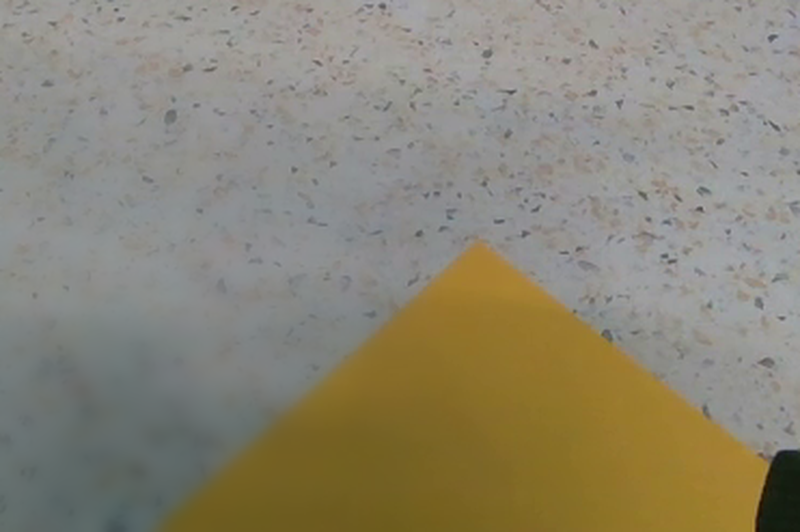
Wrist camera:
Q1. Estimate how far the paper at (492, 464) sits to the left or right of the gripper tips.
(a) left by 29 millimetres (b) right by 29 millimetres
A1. (b)

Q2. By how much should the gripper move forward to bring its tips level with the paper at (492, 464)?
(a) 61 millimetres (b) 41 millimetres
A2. (a)

